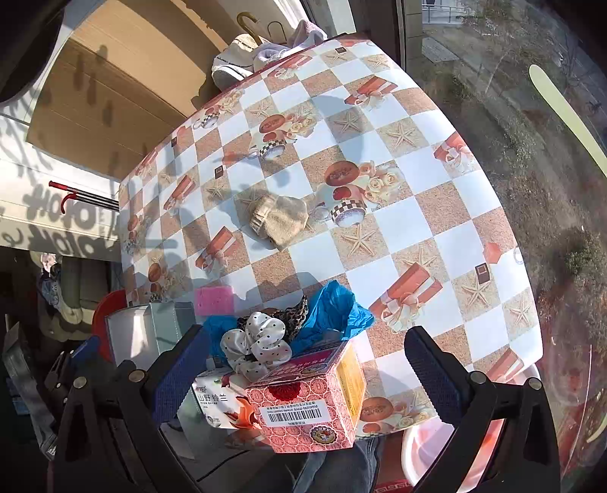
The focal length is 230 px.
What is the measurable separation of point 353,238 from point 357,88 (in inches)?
11.06

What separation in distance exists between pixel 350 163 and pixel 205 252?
0.29 m

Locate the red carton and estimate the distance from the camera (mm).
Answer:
[311,402], 160 mm

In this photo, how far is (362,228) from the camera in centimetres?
31.3

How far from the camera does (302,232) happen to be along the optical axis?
13.32 inches

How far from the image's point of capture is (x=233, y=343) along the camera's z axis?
247 mm

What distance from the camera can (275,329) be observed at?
24.8 cm

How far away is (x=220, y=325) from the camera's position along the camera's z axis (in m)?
0.30

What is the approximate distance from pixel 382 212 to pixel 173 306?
1.176 feet

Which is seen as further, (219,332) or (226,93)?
(226,93)

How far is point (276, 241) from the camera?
1.043 feet

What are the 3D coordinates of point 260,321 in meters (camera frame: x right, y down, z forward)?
(-0.052, 0.070, 0.254)

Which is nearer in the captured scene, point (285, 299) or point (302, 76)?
point (285, 299)

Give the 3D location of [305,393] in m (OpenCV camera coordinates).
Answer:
(0.000, 0.106, 0.163)

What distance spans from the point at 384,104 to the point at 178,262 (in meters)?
0.48

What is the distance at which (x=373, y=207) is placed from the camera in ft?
1.02

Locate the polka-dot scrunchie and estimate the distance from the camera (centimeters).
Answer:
(258, 347), 23.6 centimeters

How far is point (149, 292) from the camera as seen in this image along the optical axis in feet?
1.42

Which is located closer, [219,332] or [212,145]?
[219,332]
